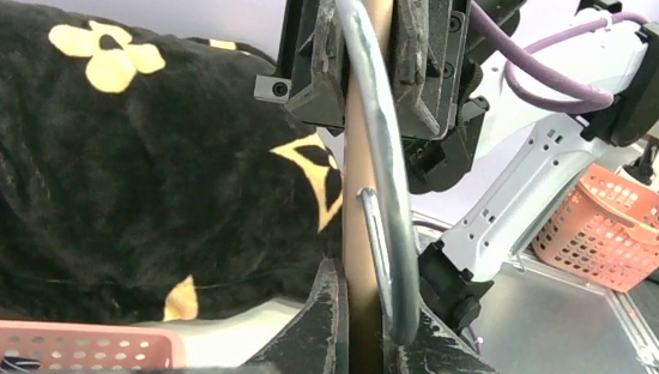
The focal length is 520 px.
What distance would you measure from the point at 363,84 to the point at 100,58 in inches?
17.29

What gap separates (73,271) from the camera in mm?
454

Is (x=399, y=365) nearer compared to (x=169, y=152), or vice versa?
(x=399, y=365)

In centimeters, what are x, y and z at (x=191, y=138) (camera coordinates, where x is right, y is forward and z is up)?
(-12.8, 49.9, 4.5)

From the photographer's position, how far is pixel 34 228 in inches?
16.52

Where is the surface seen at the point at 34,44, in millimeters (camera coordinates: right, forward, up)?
(-246, 459, 118)

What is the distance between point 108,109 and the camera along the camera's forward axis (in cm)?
46.5

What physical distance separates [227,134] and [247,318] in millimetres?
205

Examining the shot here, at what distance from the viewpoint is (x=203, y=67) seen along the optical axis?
0.564 meters

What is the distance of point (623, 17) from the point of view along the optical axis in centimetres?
40.5

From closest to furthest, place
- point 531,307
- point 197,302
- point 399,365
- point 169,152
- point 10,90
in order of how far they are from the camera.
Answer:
point 399,365 → point 10,90 → point 169,152 → point 197,302 → point 531,307

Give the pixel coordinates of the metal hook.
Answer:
(388,217)

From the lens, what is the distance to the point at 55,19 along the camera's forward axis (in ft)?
1.633

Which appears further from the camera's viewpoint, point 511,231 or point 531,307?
point 531,307

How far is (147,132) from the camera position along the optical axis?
1.558 feet

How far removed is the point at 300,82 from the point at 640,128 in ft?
1.340

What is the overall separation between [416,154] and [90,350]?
11.83 inches

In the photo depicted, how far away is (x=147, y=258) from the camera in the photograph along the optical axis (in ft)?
1.583
